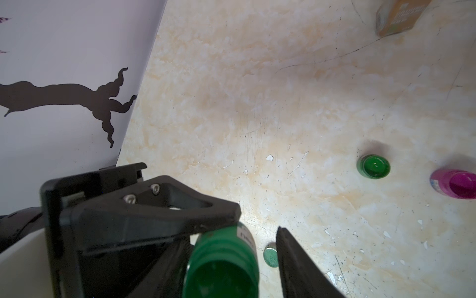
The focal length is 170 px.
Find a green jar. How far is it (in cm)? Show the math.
Location: (372, 165)
Endpoints: (373, 154), (373, 178)
Span in pixels = 178 - 154 = 24 px
True span ≈ 3.2 cm
Distance from the camera = focal length * true span / span in pixels = 170 * 3.2 / 24 = 22.7 cm
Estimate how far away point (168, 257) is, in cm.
7.3
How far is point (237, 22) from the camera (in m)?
0.383
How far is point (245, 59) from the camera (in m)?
0.367
